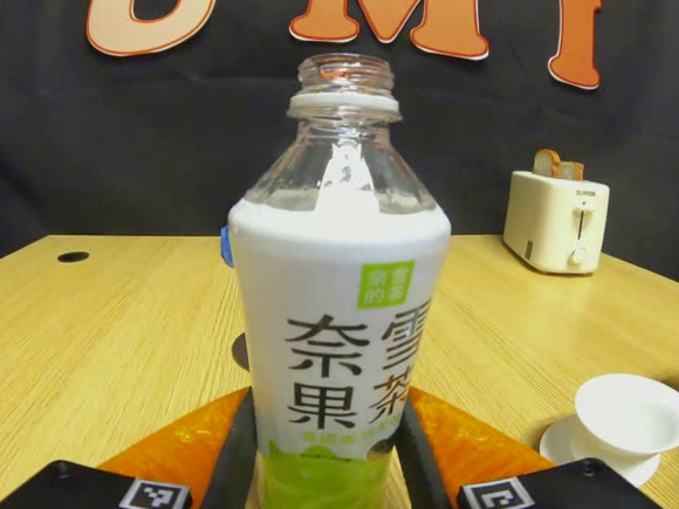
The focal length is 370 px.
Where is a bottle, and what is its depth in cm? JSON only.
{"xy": [336, 219], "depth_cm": 8.1}
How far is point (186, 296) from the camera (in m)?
0.444
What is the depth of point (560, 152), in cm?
69.3
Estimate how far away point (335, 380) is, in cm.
9.2
